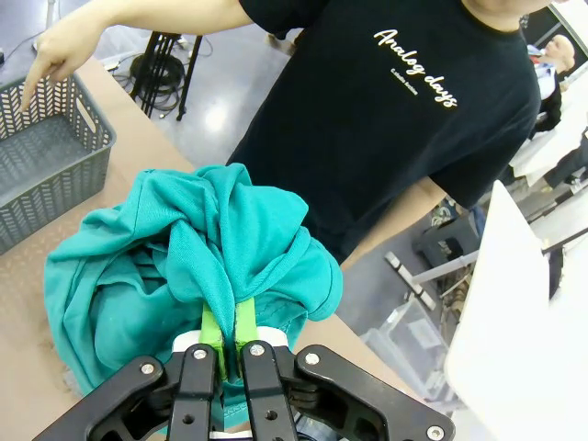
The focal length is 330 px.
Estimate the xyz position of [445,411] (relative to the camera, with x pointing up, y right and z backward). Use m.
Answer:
(-0.610, 0.503, -0.917)

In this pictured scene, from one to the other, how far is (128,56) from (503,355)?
2.292 meters

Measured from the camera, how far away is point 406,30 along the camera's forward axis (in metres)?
0.364

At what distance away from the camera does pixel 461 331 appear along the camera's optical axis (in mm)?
810

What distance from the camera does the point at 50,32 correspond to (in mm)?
269

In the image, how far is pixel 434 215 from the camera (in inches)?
102.43

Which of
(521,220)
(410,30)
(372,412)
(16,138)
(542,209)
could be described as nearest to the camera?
(372,412)

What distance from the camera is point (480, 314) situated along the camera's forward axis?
2.931 feet

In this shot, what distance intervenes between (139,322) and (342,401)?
0.095 metres

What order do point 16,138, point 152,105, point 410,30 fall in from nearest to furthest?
1. point 410,30
2. point 16,138
3. point 152,105

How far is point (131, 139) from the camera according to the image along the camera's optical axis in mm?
571

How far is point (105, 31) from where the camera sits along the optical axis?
1.673 meters

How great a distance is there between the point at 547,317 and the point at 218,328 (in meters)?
1.634

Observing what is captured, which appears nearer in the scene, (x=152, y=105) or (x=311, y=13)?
(x=311, y=13)

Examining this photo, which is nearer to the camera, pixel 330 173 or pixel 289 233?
pixel 289 233

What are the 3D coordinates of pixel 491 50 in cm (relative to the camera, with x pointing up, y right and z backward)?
(22.6, 25.2, -33.0)

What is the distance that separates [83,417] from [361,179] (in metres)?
0.513

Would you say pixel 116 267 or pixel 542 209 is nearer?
pixel 116 267

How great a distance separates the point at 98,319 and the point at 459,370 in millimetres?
866

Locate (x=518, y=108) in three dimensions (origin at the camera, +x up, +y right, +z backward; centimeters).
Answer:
(16.6, 31.1, -36.8)

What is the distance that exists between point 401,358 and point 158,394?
70.74 inches

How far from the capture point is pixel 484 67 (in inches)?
13.58

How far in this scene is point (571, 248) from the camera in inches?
76.41
